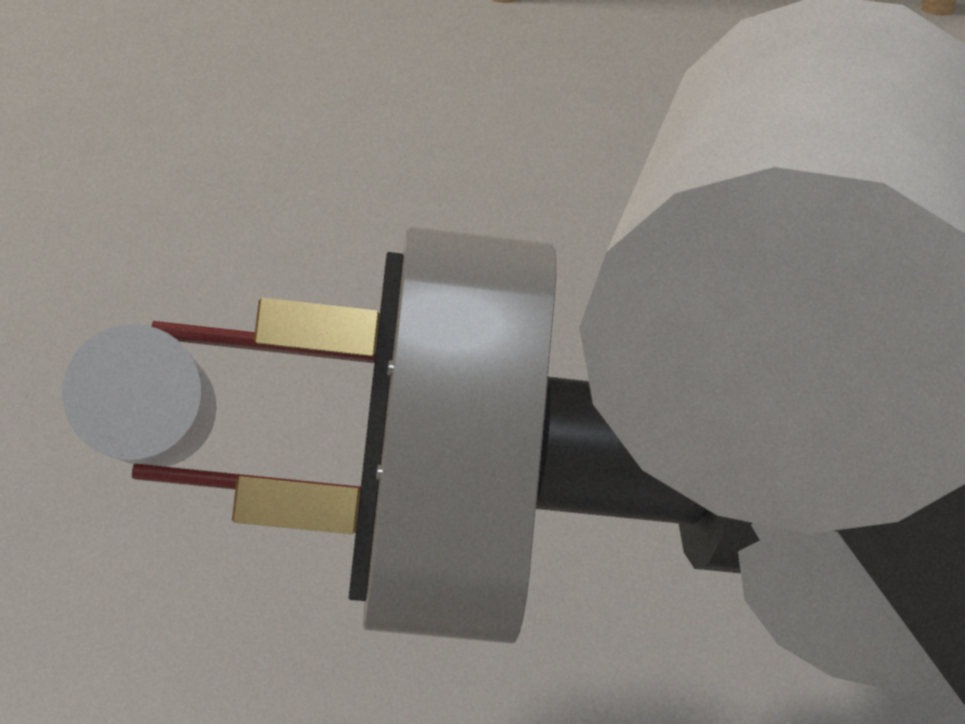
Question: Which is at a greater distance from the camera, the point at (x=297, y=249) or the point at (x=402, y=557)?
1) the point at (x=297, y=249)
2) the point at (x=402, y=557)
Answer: 1)

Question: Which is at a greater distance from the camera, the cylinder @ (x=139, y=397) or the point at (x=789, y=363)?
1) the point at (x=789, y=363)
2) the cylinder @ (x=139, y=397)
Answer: 2)

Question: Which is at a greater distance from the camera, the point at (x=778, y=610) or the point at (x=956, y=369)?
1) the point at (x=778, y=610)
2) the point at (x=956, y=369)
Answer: 1)

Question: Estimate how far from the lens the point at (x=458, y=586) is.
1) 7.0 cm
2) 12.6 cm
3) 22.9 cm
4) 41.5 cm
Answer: 4)

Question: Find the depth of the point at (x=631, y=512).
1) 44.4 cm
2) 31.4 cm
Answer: 1)

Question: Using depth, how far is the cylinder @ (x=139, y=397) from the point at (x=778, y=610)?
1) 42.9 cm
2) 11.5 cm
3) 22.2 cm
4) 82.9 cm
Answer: 3)

